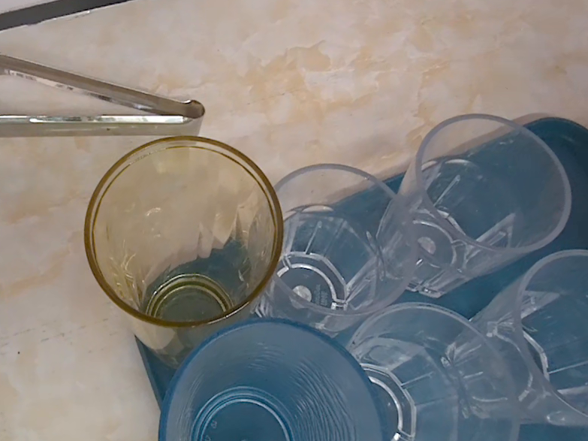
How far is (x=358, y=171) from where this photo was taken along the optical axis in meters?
0.400

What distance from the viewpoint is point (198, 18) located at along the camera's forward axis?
44.1 centimetres

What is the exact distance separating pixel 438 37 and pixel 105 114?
29.1cm

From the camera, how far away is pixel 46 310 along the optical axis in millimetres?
310

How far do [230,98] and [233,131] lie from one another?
0.099ft

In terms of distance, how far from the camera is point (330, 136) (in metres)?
0.417

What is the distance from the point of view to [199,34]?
434 mm

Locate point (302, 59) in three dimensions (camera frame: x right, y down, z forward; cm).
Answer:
(0.2, -12.4, 44.4)

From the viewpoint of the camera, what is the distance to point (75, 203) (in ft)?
1.137

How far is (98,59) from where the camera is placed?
15.86 inches

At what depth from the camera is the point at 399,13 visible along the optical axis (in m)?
0.486

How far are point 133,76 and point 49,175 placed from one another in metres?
0.105

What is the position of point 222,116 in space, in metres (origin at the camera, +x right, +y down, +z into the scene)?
(-0.059, -0.076, 0.405)

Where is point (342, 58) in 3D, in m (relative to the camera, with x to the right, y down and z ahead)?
(0.035, -0.124, 0.453)

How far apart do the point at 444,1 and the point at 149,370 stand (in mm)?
398

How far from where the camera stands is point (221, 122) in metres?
0.402
